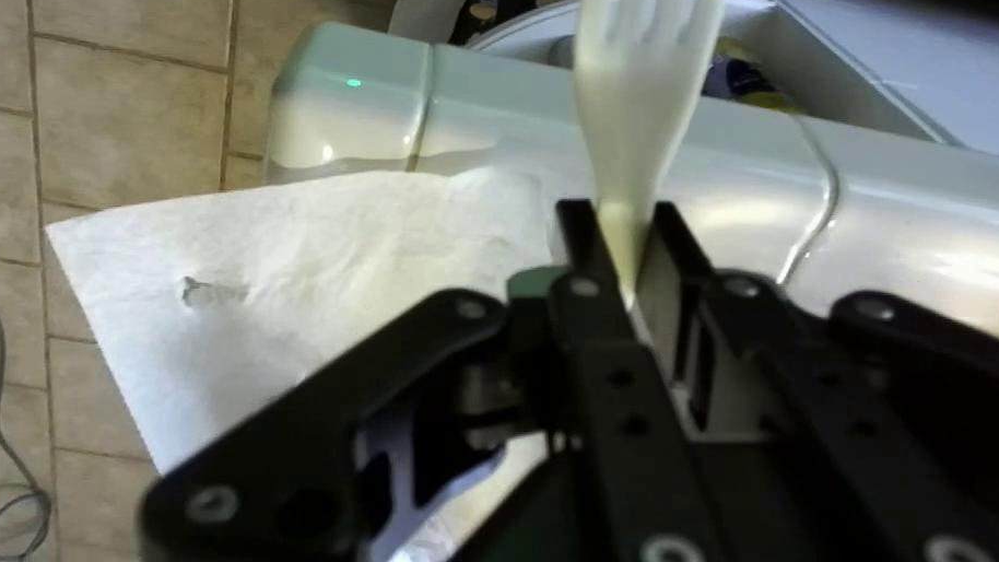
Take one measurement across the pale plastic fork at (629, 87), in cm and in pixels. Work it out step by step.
Real span ≈ 2.6 cm
Endpoints: (573, 73), (696, 104)
Span in the image = √((696 - 573)² + (104 - 73)²) = 127 px
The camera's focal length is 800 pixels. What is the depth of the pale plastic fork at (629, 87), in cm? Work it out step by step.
Depth = focal length · real span / span in the image = 800 · 2.6 / 127 = 16.4 cm
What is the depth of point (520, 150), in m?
0.282
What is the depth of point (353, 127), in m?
0.280
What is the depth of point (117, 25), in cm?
126.0
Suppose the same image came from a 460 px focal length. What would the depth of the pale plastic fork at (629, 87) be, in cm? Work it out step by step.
Depth = focal length · real span / span in the image = 460 · 2.6 / 127 = 9.4 cm
